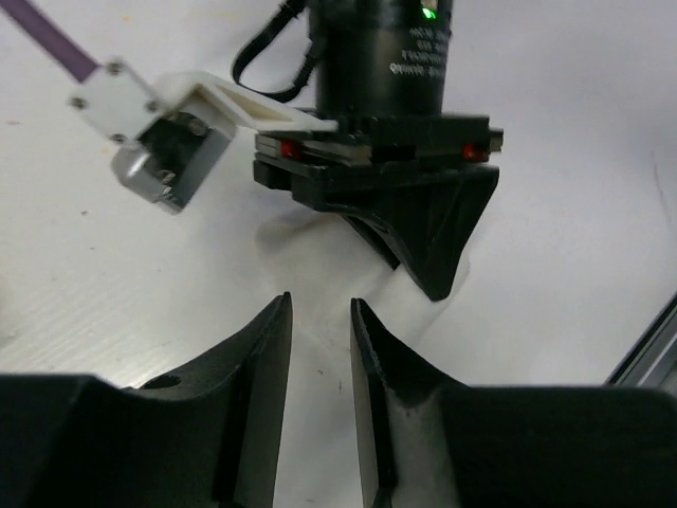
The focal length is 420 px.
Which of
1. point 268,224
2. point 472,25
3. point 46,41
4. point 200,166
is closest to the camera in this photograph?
point 46,41

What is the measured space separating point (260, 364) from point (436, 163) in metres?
0.123

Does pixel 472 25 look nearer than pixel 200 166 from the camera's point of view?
No

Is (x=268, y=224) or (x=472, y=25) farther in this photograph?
(x=472, y=25)

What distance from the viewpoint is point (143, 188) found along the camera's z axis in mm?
131

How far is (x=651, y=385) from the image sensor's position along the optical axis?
27.1cm

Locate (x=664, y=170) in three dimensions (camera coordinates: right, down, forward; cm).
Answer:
(27.7, -7.2, 34.5)

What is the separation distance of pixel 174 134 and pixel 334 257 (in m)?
0.144

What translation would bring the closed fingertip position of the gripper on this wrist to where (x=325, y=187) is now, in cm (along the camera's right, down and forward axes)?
(0.2, -4.2, -0.2)

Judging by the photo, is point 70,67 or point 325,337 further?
point 325,337

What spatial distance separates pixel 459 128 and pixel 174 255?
6.69 inches

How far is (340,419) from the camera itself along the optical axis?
22.8cm

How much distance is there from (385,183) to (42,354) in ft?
0.636

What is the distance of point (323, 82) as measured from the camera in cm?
17.1

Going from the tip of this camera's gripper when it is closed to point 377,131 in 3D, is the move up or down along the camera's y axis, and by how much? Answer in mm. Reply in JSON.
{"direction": "up", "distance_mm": 62}

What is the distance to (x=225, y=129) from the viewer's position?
5.51 inches

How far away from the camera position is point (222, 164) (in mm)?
267

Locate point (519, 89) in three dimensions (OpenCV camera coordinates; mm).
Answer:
(153, -140, 343)

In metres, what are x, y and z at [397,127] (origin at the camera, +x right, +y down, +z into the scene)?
(0.022, -0.047, 0.152)

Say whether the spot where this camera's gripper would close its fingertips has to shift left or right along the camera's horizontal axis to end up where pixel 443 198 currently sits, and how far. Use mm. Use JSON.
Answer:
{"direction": "right", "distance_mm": 56}

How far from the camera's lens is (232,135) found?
0.465 ft

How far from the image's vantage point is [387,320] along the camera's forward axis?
25.3cm

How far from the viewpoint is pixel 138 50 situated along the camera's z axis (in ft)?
0.928

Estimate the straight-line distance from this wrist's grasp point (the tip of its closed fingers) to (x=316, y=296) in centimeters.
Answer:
10.1

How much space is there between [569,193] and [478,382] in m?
0.169

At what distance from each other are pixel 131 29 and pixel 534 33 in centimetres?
33.7

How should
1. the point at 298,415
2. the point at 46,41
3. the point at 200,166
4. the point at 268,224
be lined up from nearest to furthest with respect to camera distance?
the point at 46,41 < the point at 200,166 < the point at 298,415 < the point at 268,224
